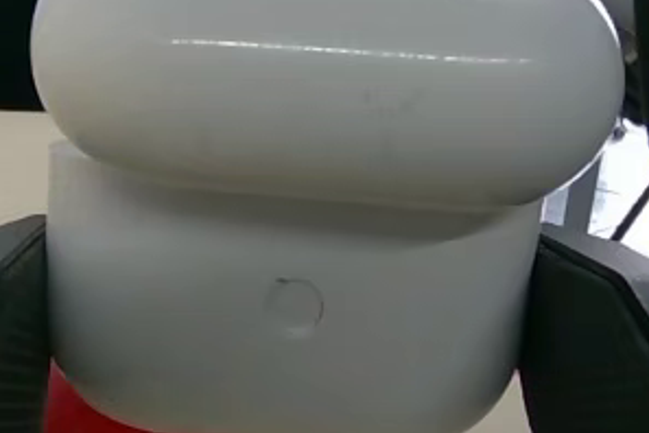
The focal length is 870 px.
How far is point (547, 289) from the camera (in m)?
0.088
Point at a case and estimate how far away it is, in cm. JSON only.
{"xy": [322, 191], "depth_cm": 8.0}
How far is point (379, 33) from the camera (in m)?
0.077
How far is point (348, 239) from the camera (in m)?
0.084
